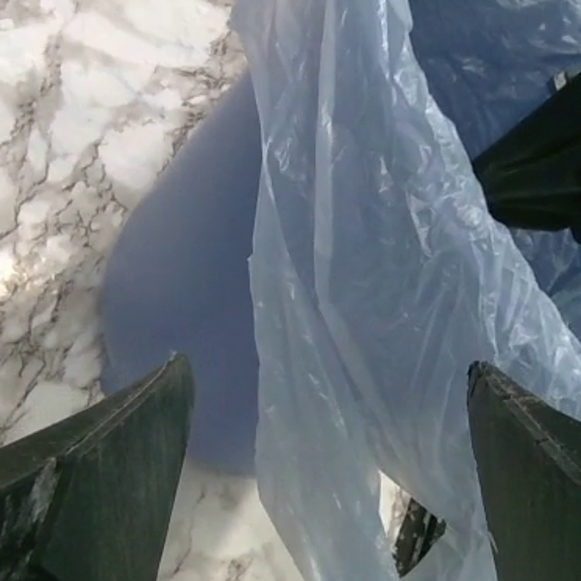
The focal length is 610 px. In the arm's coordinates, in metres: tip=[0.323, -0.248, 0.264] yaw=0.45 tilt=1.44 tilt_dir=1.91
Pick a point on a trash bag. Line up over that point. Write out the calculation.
Trash bag: pixel (403, 38)
Where the gripper would land: (33, 519)
Offset right in the image ≈ -0.010 m, after correcting for the viewing angle (in raw pixels, the point is right of the landing spot)
Offset up in the image ≈ 0.076 m
Image right, in the arm's axes = (cos(yaw), sin(yaw)) = (cos(0.45), sin(0.45)) = (0.900, 0.435)
Image up, in the arm's axes = (-sin(yaw), cos(yaw)) = (-0.435, 0.900)
Move = offset right × image right + offset up × image up = -0.010 × (0.900, 0.435) + 0.076 × (-0.435, 0.900) = (-0.042, 0.064) m
Target = tip + move = (0.323, -0.248) + (-0.042, 0.064) = (0.281, -0.184) m
Distance to move = √((-0.042)² + 0.064²) = 0.077 m
Lined up before the move (within 0.02 m)? 0.077 ≥ 0.02, so no
